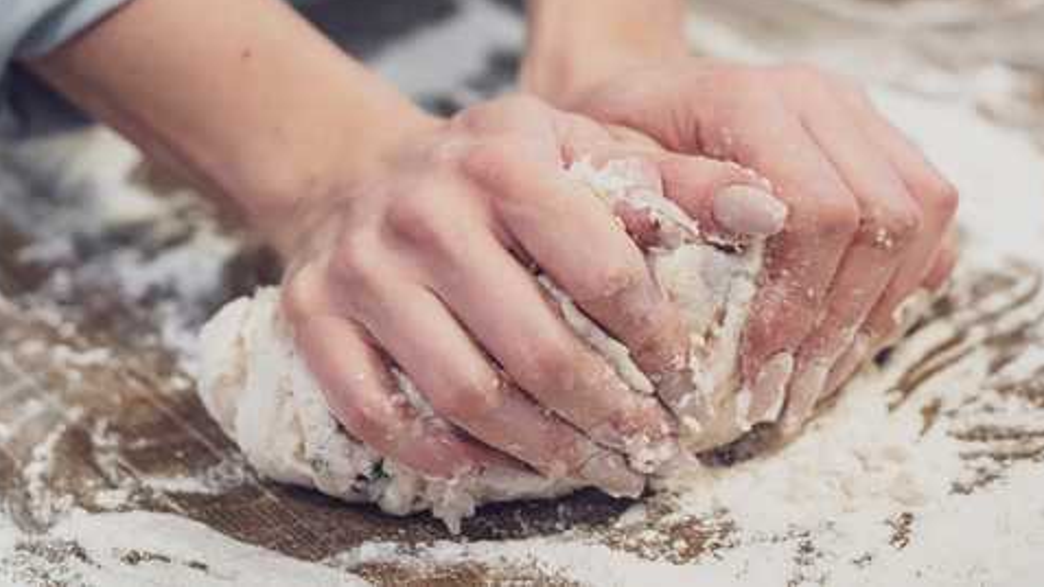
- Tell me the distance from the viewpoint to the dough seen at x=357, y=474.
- 27.1 inches.
